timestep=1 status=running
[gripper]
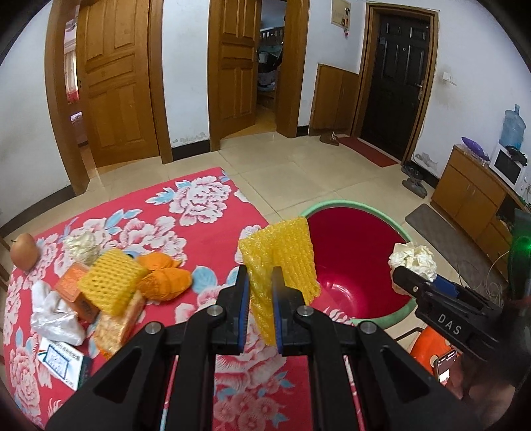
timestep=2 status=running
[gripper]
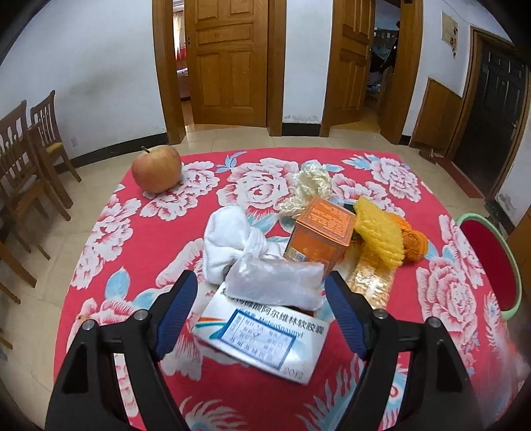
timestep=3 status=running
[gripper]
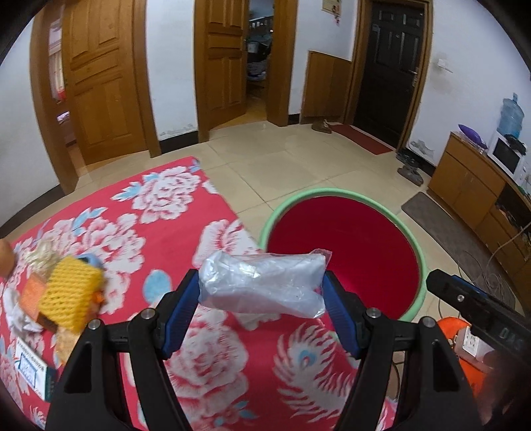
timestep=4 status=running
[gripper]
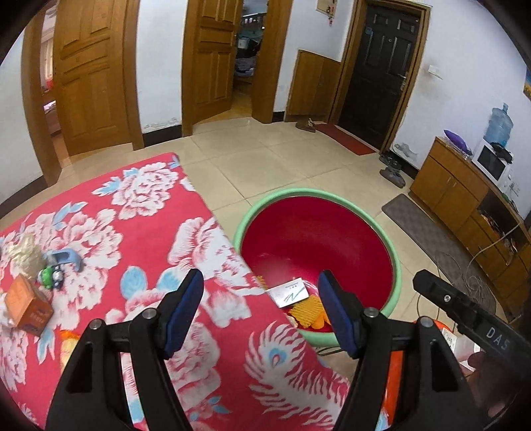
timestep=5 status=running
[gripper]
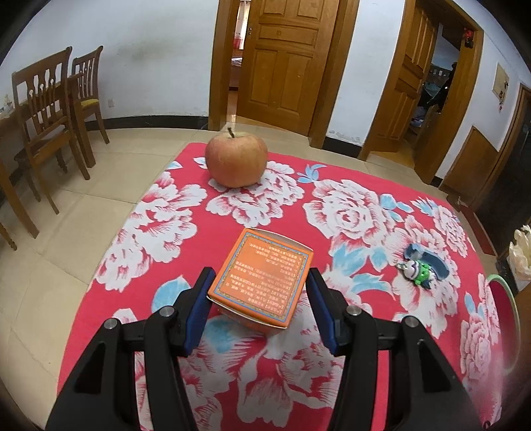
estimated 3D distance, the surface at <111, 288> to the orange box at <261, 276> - 5.1 in
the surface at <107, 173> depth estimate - 42.3 in
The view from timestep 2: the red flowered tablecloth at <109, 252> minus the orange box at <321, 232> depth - 1.6 in
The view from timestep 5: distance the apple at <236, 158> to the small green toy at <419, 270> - 8.8 in
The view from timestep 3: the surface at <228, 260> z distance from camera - 4.3 in
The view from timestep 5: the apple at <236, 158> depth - 7.8 in
